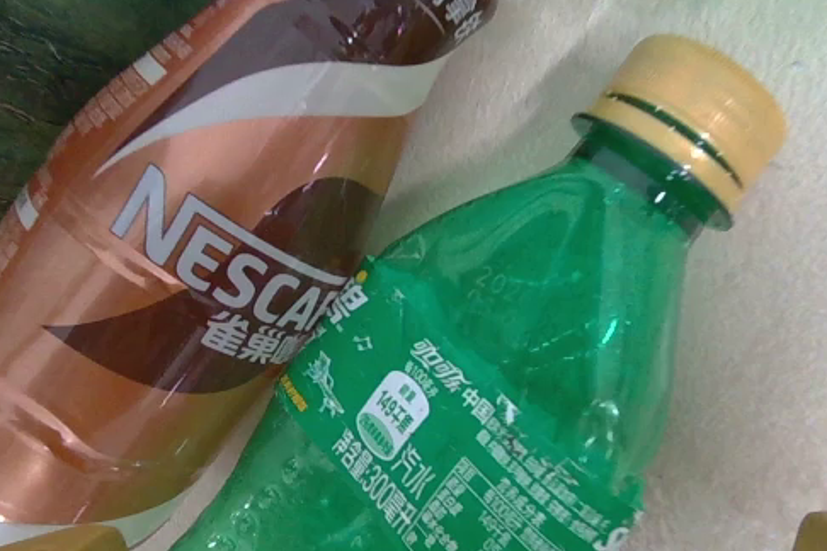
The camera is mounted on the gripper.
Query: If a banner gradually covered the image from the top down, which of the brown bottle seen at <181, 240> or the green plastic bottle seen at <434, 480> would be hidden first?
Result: the brown bottle
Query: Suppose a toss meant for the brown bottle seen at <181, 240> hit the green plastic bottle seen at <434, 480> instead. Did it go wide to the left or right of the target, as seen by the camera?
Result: right
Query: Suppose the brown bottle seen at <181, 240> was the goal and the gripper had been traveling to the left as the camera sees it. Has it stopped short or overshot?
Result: stopped short
